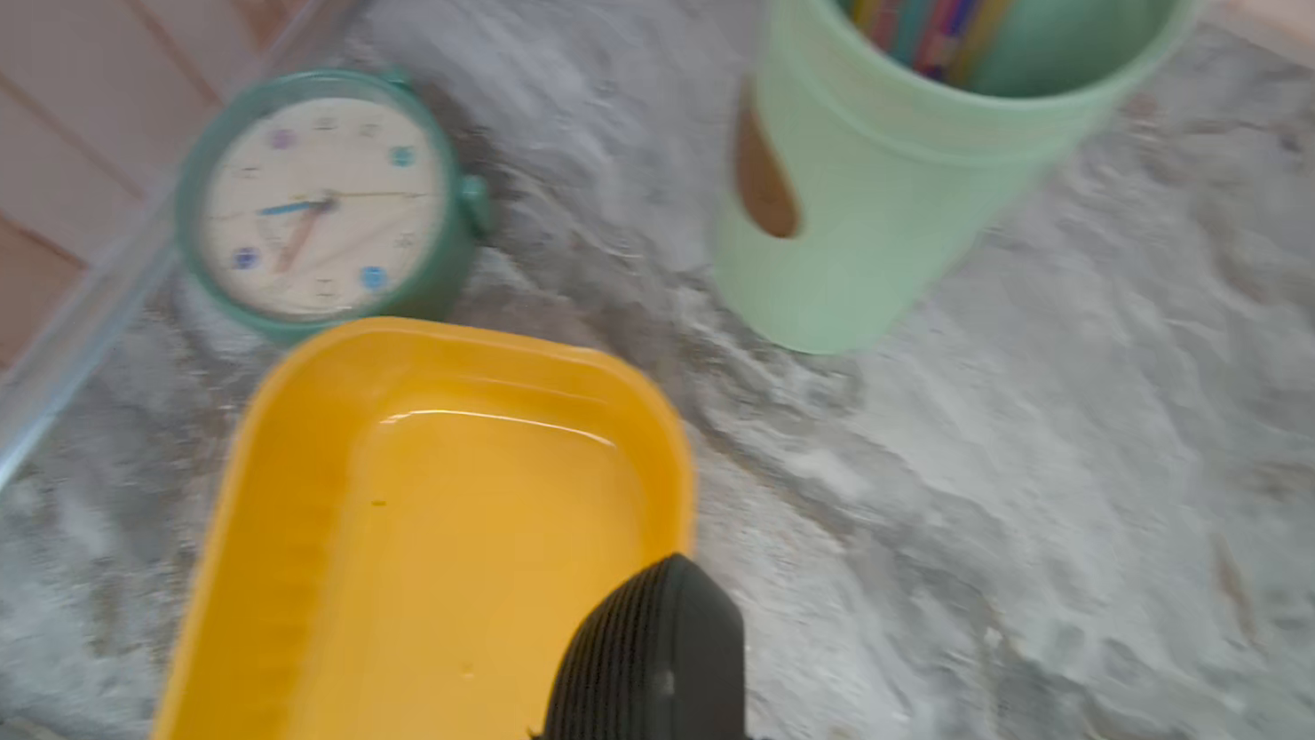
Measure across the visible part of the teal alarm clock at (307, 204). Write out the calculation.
True size ~ 13.2 cm
Opposite edges: (176, 225), (479, 178)
Size in the image = sqrt((479 - 176)**2 + (225 - 178)**2) = 307 px
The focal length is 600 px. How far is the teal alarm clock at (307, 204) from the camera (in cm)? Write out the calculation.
Distance from the camera = focal length * true size / size in the image = 600 * 13.2 / 307 = 25.8 cm
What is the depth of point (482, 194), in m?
0.27
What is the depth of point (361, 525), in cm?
26.9
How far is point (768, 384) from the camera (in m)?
0.28
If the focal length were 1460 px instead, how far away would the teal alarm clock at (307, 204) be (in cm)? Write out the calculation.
Distance from the camera = focal length * true size / size in the image = 1460 * 13.2 / 307 = 62.8 cm
